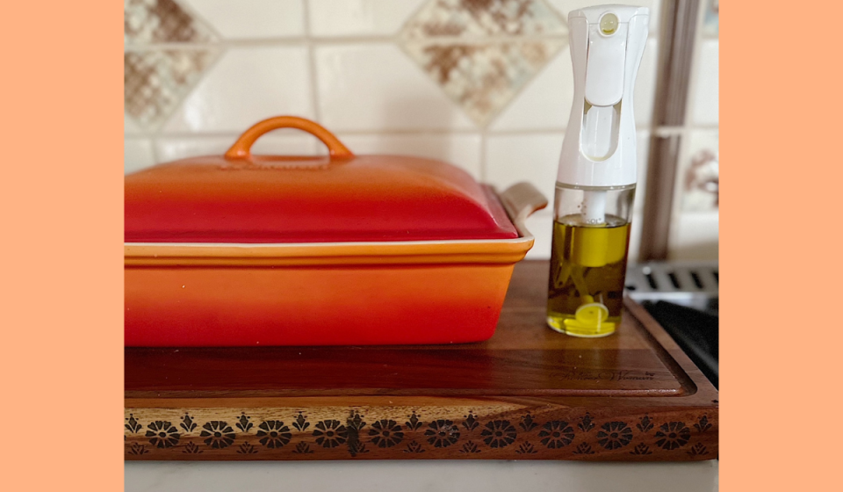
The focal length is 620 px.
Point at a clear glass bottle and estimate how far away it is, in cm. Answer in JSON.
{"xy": [589, 258], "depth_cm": 40.0}
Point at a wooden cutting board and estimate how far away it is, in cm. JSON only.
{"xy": [428, 397], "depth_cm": 34.6}
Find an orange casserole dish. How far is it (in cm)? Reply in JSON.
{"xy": [318, 250], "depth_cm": 36.3}
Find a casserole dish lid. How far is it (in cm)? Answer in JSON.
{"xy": [308, 198], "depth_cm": 36.9}
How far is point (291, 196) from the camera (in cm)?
36.9
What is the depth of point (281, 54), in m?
0.53
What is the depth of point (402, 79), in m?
0.54
